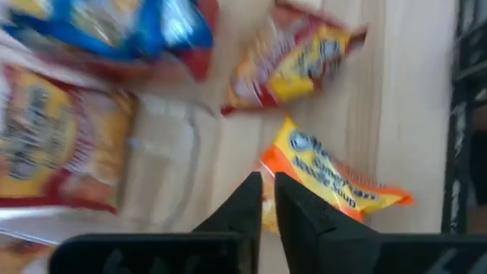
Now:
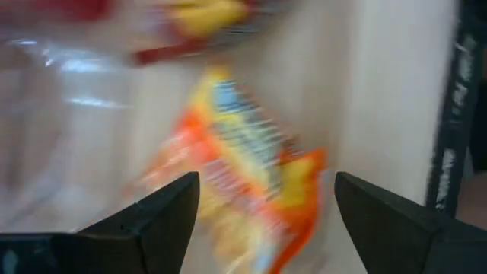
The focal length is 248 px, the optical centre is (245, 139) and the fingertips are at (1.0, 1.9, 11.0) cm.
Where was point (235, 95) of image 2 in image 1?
[307, 141]
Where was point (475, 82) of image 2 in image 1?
[469, 134]
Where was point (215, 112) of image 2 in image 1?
[294, 152]
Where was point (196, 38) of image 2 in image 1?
[282, 102]
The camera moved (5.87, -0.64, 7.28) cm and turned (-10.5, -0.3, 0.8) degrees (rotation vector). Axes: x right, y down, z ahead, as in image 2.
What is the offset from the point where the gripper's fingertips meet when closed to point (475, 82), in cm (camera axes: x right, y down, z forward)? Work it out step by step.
Match in image 1: (469, 134)
Lens distortion: small, but the shift is too small to rely on once the turn is undone
Depth ≈ 17.2 cm
Right of the camera ≈ 16.2 cm
Down from the camera ≈ -4.0 cm
From the fingertips = (right, down, depth) - fingertips = (16.2, -4.0, 17.2) - (1.0, 1.9, 11.0) = (15.2, -5.9, 6.2) cm
Between the fingers? no
